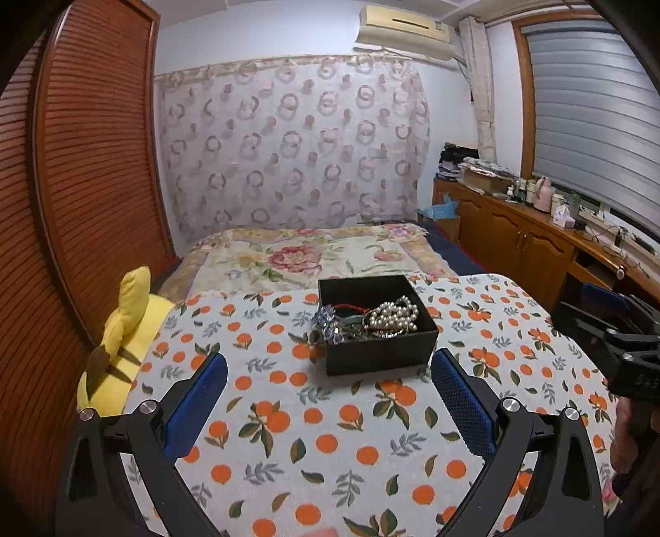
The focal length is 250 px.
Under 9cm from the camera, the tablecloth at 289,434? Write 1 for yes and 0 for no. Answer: 0
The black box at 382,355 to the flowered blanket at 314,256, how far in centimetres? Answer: 97cm
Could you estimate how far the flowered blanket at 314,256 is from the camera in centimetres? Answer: 121cm
